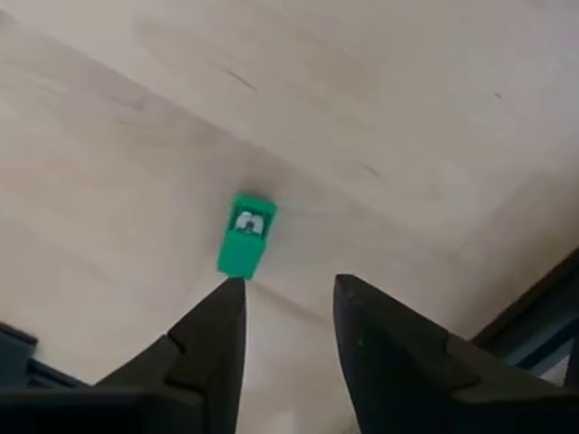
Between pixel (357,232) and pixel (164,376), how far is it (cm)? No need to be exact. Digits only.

15

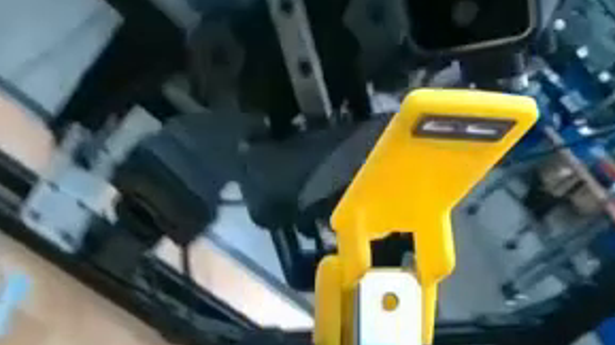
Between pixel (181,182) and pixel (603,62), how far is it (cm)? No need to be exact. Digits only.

553

